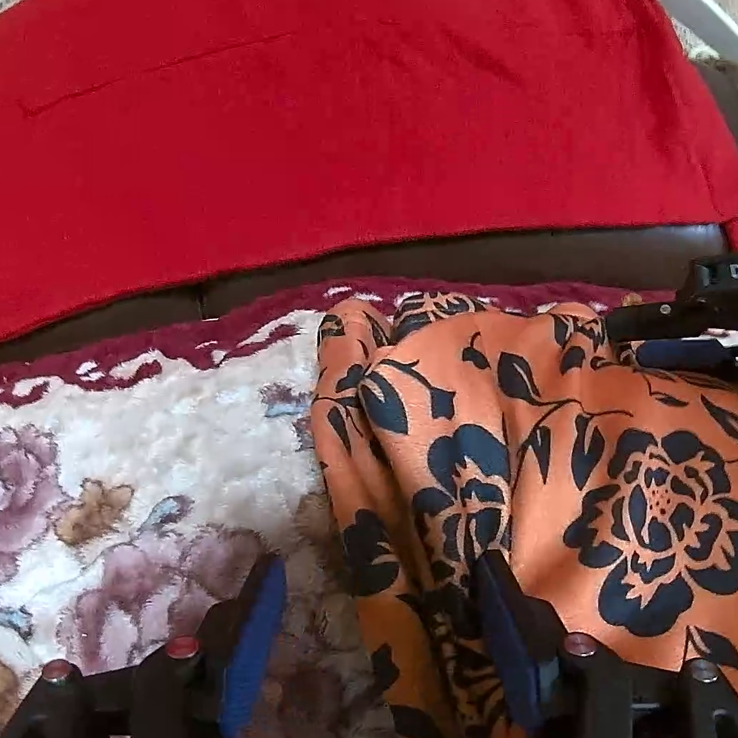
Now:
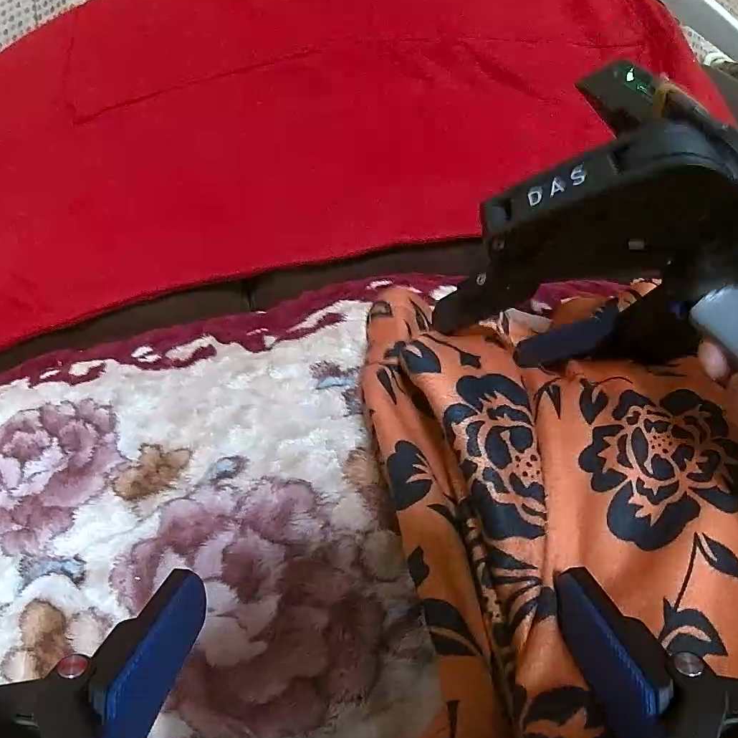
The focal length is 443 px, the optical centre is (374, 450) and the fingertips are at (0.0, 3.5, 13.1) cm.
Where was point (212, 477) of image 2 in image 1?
[156, 521]
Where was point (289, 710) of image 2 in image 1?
out of view
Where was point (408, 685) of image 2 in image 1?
out of view
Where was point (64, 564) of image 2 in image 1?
[11, 617]
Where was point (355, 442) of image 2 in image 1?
[307, 485]
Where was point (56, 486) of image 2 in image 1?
out of view
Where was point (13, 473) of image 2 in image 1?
out of view
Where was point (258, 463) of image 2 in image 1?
[203, 506]
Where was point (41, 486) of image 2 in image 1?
out of view
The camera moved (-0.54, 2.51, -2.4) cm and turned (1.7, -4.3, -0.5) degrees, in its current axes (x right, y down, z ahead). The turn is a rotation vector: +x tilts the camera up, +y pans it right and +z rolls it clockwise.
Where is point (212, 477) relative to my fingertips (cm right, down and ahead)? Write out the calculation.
In image 1: (156, 521)
Lens distortion: too large to triangulate
Depth: about 22.2 cm
Right of the camera: about -8.5 cm
Down from the camera: about 1.4 cm
From the fingertips = (right, down, depth) - fingertips = (-8.5, 1.4, 22.2) - (0.0, 3.5, 13.1) = (-8.5, -2.1, 9.1) cm
Between the fingers? no
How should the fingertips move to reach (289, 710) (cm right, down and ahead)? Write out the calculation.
In image 1: out of view, so can't triangulate
Depth: about 14.0 cm
Right of the camera: about -3.1 cm
Down from the camera: about 9.5 cm
From the fingertips = (right, down, depth) - fingertips = (-3.1, 9.5, 14.0) - (0.0, 3.5, 13.1) = (-3.1, 6.0, 0.9) cm
Between the fingers? no
